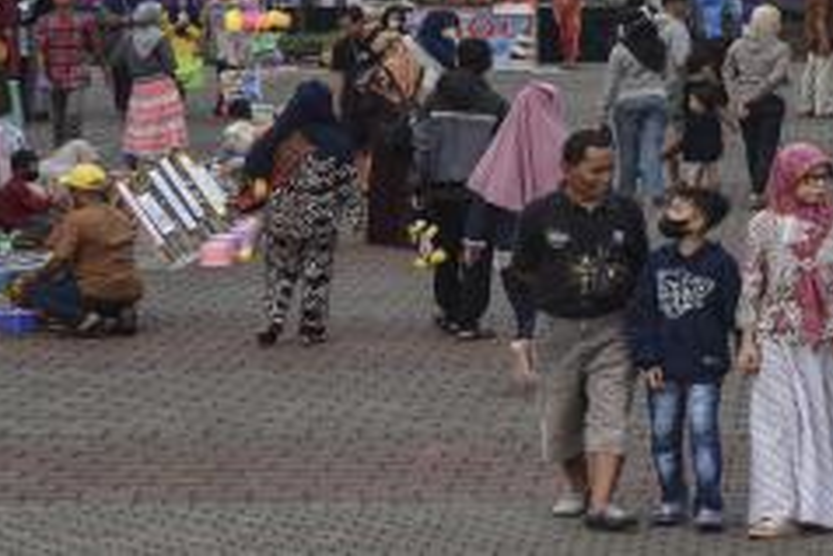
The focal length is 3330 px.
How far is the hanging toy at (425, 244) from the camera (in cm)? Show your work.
Endpoints: (424, 219), (424, 268)
True span ≈ 22.6 cm
Apparent span = 268 − 219 = 49 px
Depth = focal length × true span / apparent span = 3330 × 22.6 / 49 = 1535.9 cm
